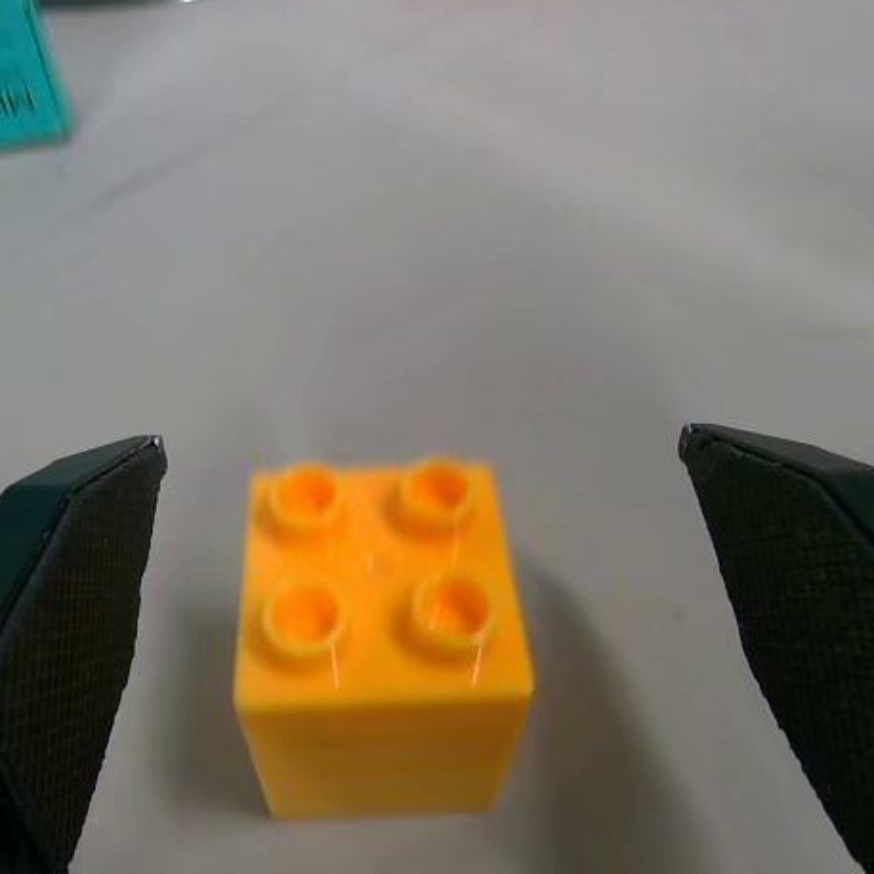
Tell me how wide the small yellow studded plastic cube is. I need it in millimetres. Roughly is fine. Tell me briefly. My estimate is 32 mm.
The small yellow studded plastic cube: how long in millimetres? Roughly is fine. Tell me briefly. It's 46 mm long.
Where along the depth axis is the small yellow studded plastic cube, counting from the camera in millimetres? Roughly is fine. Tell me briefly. That's 84 mm.
